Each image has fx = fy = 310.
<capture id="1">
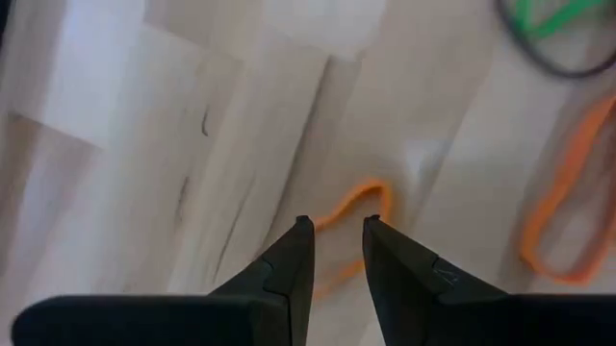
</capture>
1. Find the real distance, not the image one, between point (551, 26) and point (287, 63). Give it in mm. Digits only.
96
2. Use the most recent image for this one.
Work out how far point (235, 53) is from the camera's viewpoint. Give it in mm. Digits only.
121
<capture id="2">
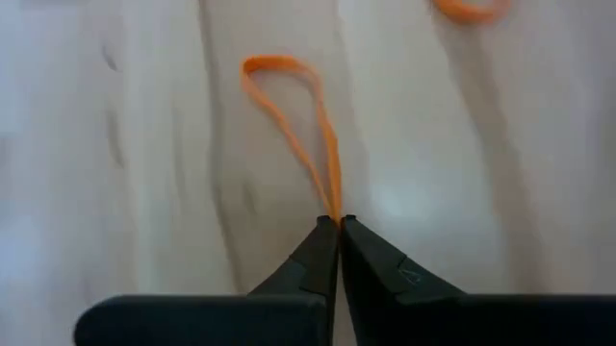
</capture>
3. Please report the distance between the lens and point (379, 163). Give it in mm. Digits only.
119
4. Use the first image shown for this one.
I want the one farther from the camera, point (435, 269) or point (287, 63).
point (287, 63)
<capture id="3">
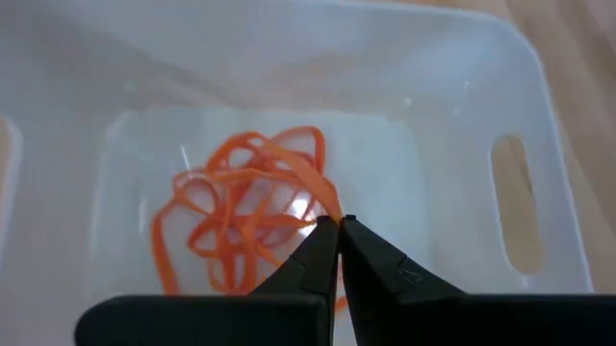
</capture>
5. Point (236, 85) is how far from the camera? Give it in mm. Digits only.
169
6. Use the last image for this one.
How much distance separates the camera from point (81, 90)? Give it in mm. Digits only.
161
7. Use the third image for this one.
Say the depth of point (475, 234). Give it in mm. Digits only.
178
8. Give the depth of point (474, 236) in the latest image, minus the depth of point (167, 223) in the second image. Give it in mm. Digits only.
62
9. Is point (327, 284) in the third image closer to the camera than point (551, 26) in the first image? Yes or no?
Yes
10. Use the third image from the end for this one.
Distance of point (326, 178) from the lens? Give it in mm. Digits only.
125
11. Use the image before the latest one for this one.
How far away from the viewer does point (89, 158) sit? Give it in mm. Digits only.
121
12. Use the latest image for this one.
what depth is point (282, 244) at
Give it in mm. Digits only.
161
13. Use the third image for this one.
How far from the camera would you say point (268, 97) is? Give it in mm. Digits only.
176
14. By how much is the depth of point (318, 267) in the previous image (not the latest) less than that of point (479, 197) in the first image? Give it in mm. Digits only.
52
